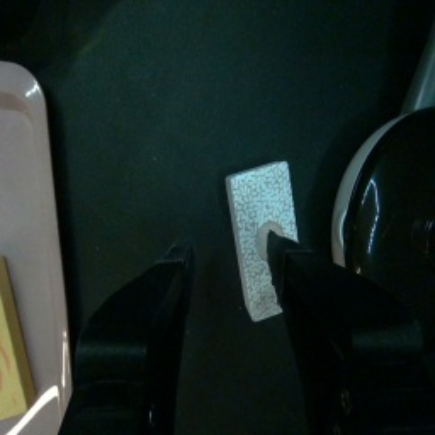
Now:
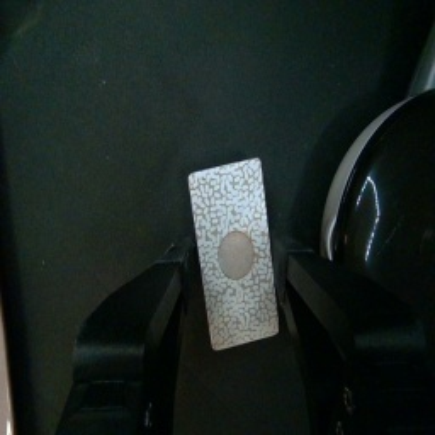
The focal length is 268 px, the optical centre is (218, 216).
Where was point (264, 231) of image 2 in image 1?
[291, 220]
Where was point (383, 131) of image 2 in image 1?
[383, 142]
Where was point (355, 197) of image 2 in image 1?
[362, 196]
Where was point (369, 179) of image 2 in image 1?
[372, 181]
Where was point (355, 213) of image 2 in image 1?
[362, 207]
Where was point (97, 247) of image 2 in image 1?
[145, 234]
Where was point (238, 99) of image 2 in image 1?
[265, 112]
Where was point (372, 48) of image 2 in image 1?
[373, 72]
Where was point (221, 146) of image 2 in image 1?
[250, 151]
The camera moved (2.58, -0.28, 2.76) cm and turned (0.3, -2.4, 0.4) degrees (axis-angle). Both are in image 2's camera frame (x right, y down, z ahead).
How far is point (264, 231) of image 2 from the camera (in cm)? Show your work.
In image 1: (291, 220)
Lens distortion: small
Without the rotation = (291, 220) rotated by (-0.3, 2.4, -0.4) degrees = (303, 221)
Disparity in x = 303 - 264 = 39 px
Pixels from centre = 303 - 218 = 85 px
Depth = (focal length · move right - pixels from centre · move ahead) / disparity = (268 · 2.58 - 85 · 2.76) / 39 = (691.44 - 234.6) / 39 = 456.84 / 39 = 11.7 cm
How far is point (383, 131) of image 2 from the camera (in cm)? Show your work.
In image 1: (383, 142)
Lens distortion: small, but non-square pixels can throw off triangulation
Depth ≈ 11.9 cm
